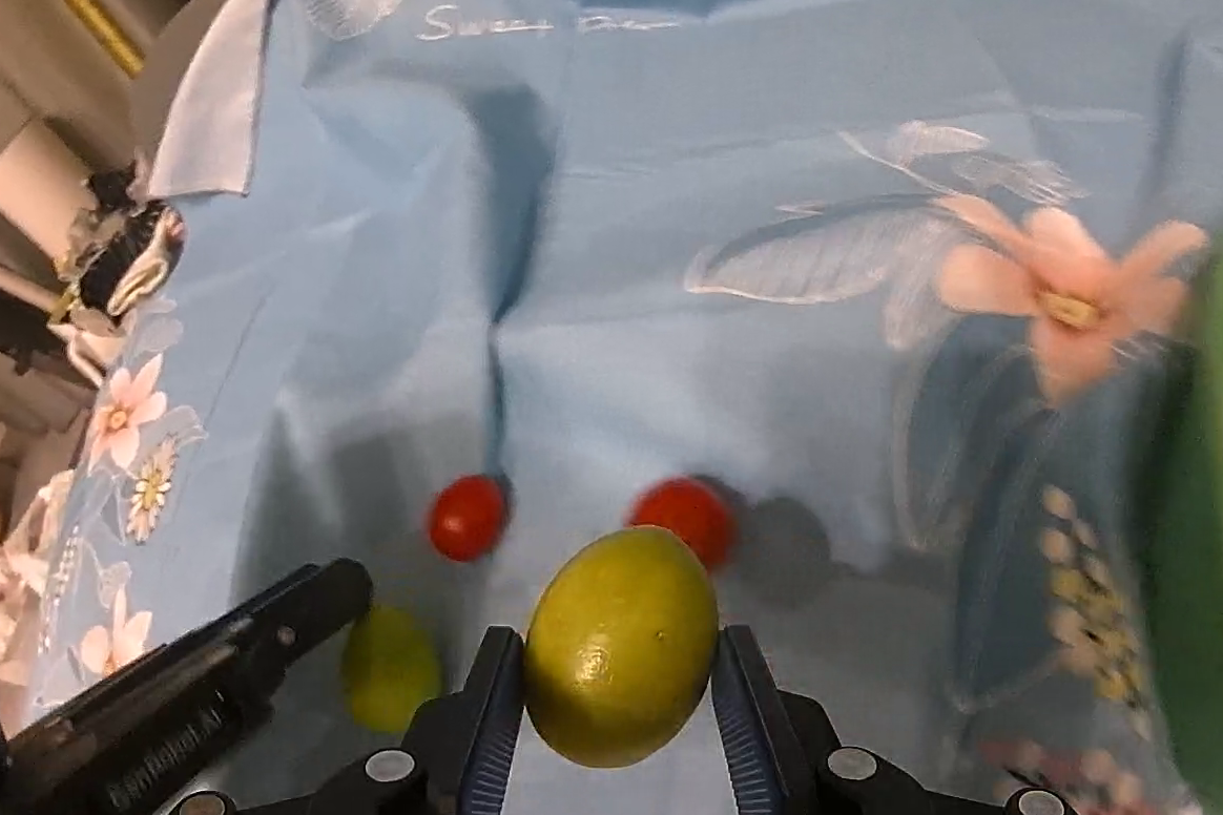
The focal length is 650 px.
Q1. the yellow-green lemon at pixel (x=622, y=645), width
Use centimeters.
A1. Approx. 3.5 centimeters

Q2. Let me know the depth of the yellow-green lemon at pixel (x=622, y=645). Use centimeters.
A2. Approx. 10.9 centimeters

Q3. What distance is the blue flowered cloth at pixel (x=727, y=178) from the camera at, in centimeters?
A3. Approx. 25.7 centimeters

